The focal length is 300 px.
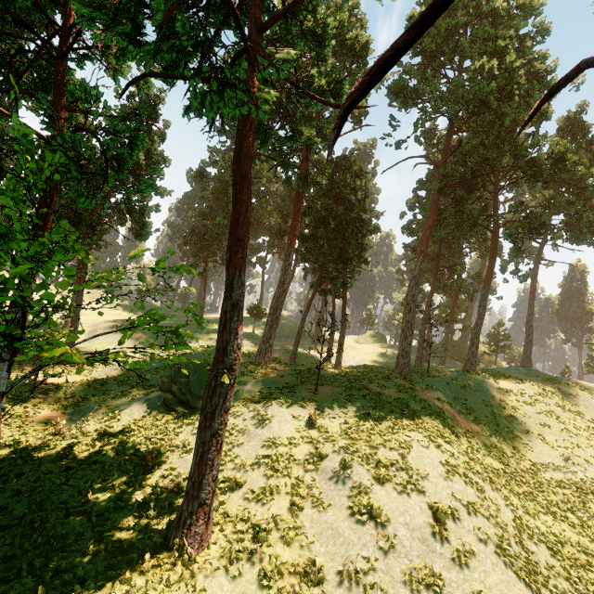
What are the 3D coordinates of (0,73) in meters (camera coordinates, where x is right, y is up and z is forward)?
(-17.71, 13.33, 17.73)

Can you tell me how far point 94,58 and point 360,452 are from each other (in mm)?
25799

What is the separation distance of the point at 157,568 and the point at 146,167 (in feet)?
112

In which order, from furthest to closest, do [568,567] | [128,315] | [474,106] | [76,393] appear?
1. [128,315]
2. [474,106]
3. [76,393]
4. [568,567]

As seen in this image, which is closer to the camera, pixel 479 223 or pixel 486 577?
pixel 486 577

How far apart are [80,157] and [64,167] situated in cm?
1780

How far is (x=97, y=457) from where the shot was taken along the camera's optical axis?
1312cm

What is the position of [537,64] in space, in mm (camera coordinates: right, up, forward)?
(17879, 17259, 22047)

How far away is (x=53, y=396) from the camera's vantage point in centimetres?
2139

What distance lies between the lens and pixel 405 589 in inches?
356

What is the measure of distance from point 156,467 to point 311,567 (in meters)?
7.51

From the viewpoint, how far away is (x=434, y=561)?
9961 mm

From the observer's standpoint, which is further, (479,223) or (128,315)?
(128,315)

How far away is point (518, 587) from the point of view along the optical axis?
10.1 metres

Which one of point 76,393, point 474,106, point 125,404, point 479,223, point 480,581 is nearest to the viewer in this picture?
point 480,581

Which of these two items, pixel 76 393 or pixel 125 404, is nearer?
pixel 125 404

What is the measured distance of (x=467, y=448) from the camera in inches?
621

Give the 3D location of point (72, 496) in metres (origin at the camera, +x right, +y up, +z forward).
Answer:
(-8.36, -7.43, 11.08)

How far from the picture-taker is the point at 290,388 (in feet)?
64.5

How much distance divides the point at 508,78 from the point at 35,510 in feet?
118

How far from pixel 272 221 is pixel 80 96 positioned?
4537cm

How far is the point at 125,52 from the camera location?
6.90 metres

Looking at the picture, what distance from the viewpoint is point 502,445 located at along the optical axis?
18.7m
